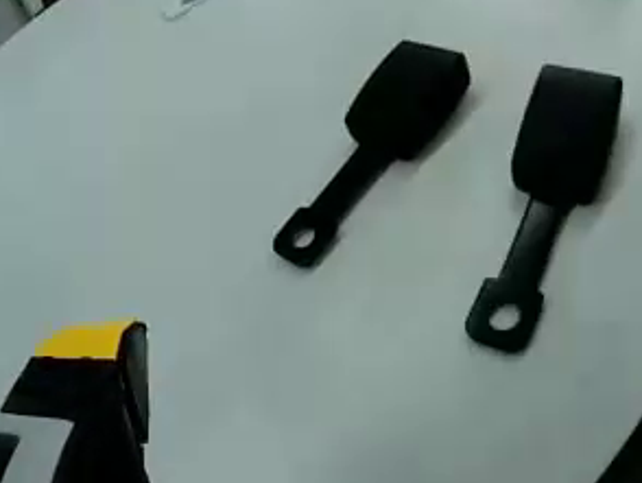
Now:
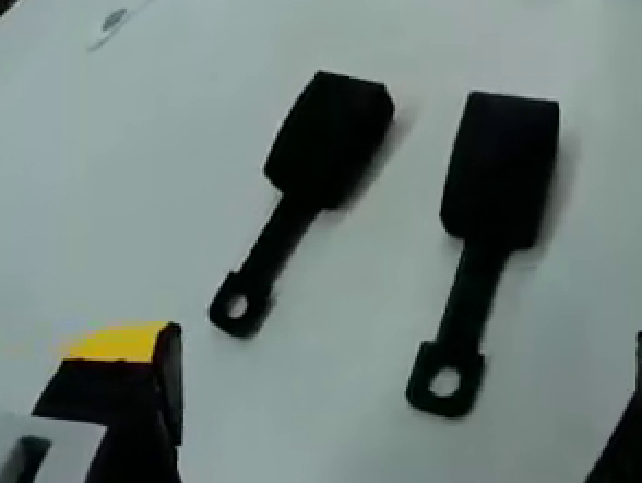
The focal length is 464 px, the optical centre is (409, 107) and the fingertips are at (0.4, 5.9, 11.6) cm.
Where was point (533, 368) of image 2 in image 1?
[589, 314]
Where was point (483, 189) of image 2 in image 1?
[552, 144]
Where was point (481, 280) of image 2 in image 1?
[544, 229]
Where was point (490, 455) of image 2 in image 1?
[542, 394]
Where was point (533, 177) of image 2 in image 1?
[597, 141]
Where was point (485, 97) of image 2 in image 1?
[557, 69]
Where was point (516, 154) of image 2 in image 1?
[583, 117]
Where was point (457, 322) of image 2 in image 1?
[519, 263]
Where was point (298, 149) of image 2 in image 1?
[377, 106]
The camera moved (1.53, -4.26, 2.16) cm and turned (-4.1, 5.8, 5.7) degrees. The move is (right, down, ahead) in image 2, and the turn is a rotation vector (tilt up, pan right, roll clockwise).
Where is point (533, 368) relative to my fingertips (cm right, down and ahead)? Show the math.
In image 1: (589, 314)
Lens distortion: too large to triangulate
Depth by eye: about 17.6 cm
Right of the camera: about 5.5 cm
Down from the camera: about 11.5 cm
From the fingertips = (right, down, depth) - fingertips = (5.5, 11.5, 17.6) - (0.4, 5.9, 11.6) = (5.1, 5.6, 6.0) cm
Between the fingers? no
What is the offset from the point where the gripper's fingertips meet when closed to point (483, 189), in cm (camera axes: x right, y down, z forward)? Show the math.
In image 1: (552, 144)
Lens distortion: small
Without the rotation = (552, 144) rotated by (4.1, -5.8, -5.7) degrees = (503, 99)
Parallax in y = 99 - 189 = -90 px
Pixels from centre = 99 - 107 = -8 px
Depth = (focal length * move down - pixels from centre * move ahead) / parallax = (464 * (-4.26) - (-8) * 2.16) / (-90) = (-1976.64 - (-17.28)) / (-90) = -1959.36 / (-90) = 21.8 cm
Right of the camera = (x - centre x) * depth / focal length = (483 - 409) * 21.8 / 464 = 3.5 cm
Down from the camera = (y - centre y) * depth / focal length = (189 - 107) * 21.8 / 464 = 3.9 cm
From the fingertips = (right, down, depth) - fingertips = (3.5, 3.9, 21.8) - (0.4, 5.9, 11.6) = (3.1, -2.0, 10.2) cm
Between the fingers? no
